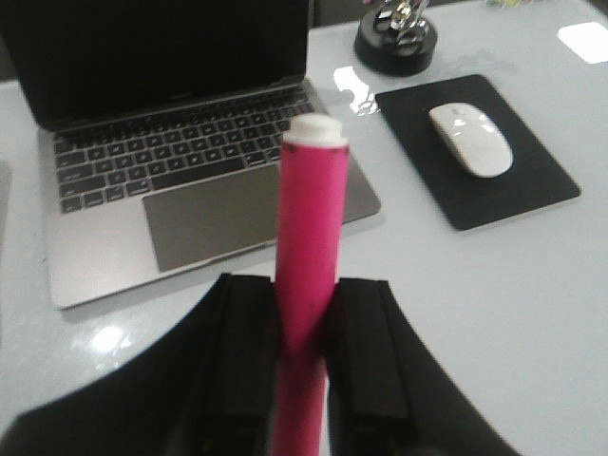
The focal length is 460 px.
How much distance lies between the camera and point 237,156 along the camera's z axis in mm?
487

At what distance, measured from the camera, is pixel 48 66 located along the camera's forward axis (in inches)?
17.69

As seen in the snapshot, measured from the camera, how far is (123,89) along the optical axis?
0.494 m

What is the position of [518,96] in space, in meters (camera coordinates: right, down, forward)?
(0.274, -0.142, 0.604)

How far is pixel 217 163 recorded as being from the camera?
478mm

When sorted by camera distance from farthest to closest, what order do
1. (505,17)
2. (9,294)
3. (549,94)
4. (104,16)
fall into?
(505,17), (549,94), (104,16), (9,294)

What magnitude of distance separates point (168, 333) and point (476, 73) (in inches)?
24.63

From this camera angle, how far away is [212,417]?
73 millimetres

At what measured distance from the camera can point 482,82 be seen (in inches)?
24.03

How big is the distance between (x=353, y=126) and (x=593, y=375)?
33.5 centimetres

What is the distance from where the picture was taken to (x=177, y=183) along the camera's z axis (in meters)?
0.459

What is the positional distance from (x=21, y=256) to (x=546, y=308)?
46.9cm

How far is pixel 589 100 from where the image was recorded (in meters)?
0.613

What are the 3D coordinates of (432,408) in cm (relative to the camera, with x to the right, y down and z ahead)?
(2.0, 3.2, 7.3)

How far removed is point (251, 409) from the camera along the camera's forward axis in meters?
0.073

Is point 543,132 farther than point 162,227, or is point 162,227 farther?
point 543,132

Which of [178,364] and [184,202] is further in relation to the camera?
[184,202]

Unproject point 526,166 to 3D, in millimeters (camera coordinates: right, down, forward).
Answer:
(249, -45, 526)

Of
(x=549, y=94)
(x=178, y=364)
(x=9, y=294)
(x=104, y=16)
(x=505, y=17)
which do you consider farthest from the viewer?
(x=505, y=17)

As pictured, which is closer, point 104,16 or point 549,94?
point 104,16

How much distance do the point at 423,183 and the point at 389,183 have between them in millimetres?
38

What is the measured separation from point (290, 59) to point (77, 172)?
0.867 ft
